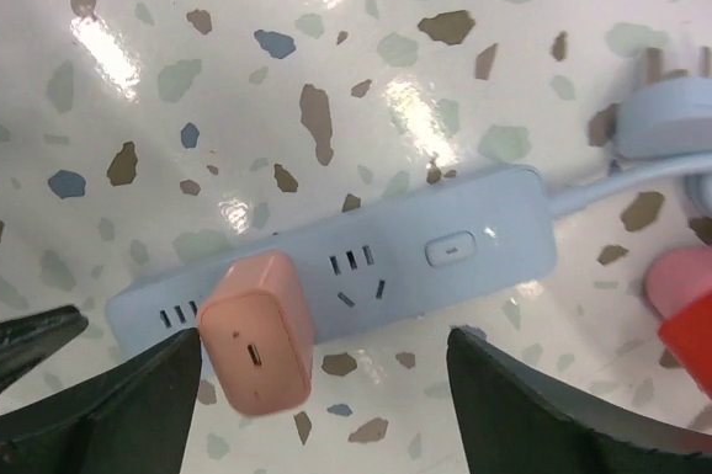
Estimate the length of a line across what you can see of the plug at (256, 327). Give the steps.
Actual size ≈ 5.4 cm
Endpoints: (237, 261), (281, 410)
Size in the image = √((281 − 237)² + (410 − 261)²) = 155 px
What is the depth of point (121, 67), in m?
0.187
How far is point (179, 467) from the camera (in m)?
0.131
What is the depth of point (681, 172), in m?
0.177
